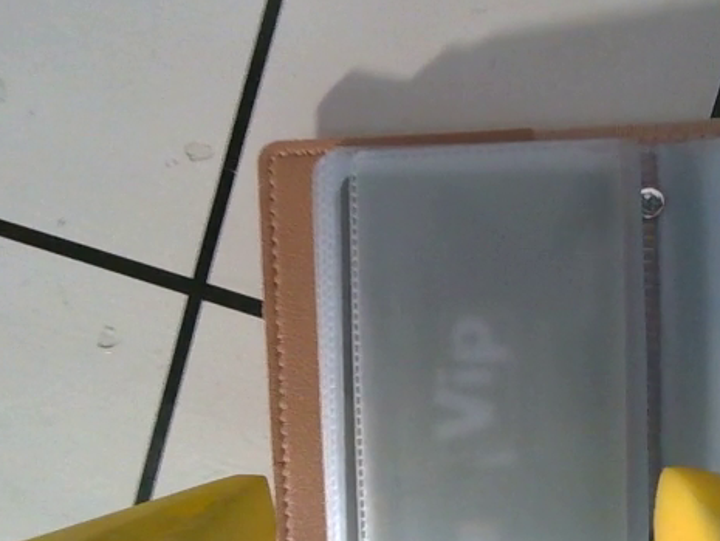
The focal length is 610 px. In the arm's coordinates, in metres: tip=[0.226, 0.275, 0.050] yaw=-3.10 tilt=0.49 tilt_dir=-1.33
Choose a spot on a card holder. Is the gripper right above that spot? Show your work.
Card holder: pixel (657, 351)
Spot straight below the gripper: (475, 456)
Offset right in the image ≈ 0.036 m
Offset up in the image ≈ 0.020 m
Image right, in the arm's axes = (cos(yaw), sin(yaw)) = (cos(-3.10), sin(-3.10)) = (-0.999, -0.042)
Image up, in the arm's axes = (-sin(yaw), cos(yaw)) = (0.042, -0.999)
Move = offset right · image right + offset up · image up = 0.036 · (-0.999, -0.042) + 0.020 · (0.042, -0.999) = (-0.035, -0.021) m
Goal = tip + move = (0.226, 0.275) + (-0.035, -0.021) = (0.191, 0.254) m
Distance to move = √((-0.035)² + (-0.021)²) = 0.041 m
Lined up (within 0.02 m)? 0.041 ≥ 0.02, so no
